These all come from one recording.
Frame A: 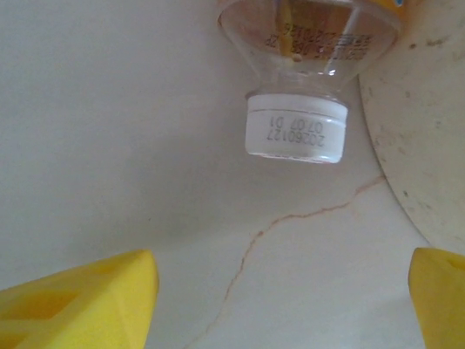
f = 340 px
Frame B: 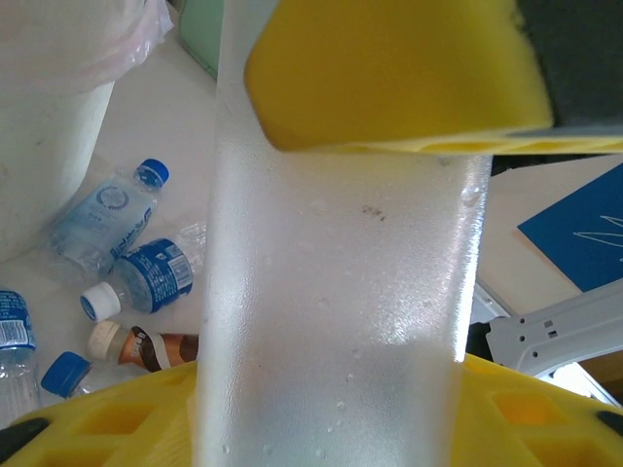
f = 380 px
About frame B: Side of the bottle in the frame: left.
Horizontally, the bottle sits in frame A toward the right.
